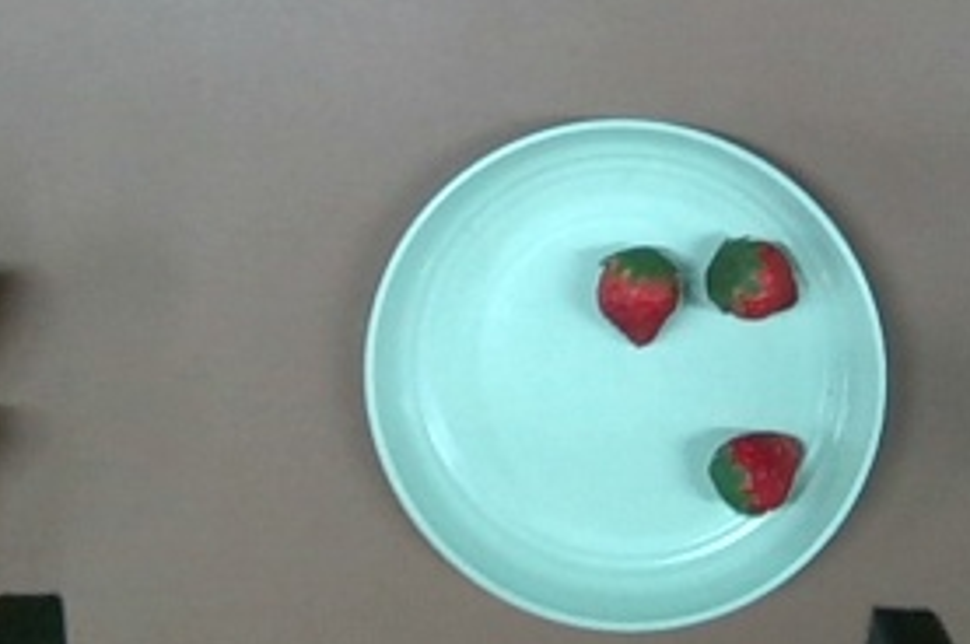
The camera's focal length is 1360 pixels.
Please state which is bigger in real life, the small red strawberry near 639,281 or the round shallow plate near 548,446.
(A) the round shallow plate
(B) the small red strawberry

(A) the round shallow plate

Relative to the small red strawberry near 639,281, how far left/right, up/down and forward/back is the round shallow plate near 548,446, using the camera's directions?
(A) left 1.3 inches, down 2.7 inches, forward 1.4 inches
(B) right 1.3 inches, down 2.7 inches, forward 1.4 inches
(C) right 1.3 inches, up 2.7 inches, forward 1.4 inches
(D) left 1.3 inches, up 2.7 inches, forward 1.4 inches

(A) left 1.3 inches, down 2.7 inches, forward 1.4 inches

